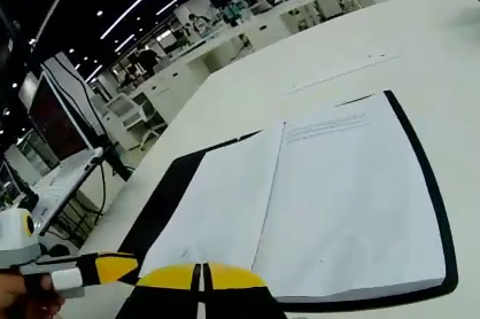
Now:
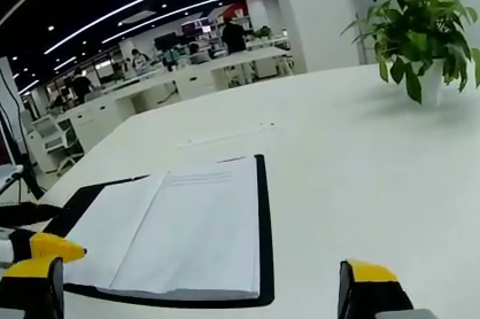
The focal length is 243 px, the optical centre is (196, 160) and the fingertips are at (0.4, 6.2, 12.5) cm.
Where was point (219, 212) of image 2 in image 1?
[372, 166]
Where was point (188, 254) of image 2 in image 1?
[349, 229]
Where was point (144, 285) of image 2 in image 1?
[298, 287]
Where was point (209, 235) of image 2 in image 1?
[371, 200]
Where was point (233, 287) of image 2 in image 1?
[419, 277]
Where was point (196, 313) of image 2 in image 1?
[373, 315]
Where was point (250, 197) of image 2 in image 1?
[400, 142]
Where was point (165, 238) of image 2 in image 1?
[312, 210]
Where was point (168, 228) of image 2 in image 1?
[311, 196]
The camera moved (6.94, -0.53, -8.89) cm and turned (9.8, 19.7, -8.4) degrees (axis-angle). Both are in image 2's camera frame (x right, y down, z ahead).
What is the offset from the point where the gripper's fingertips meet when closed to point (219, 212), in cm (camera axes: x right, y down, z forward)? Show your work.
In image 1: (372, 166)
Lens distortion: too large to triangulate
Estimated depth ~ 34.6 cm
Right of the camera ~ 3.4 cm
Down from the camera ~ 7.7 cm
Offset = (right, down, depth) - fingertips = (3.4, 7.7, 34.6) - (0.4, 6.2, 12.5) = (3.0, 1.5, 22.1) cm
Is that point where the fingertips would close? no
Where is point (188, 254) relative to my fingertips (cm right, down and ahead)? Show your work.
In image 1: (349, 229)
Lens distortion: too large to triangulate
Estimated depth ~ 28.7 cm
Right of the camera ~ -0.9 cm
Down from the camera ~ 11.7 cm
Offset = (right, down, depth) - fingertips = (-0.9, 11.7, 28.7) - (0.4, 6.2, 12.5) = (-1.3, 5.5, 16.2) cm
Is that point where the fingertips would close? no
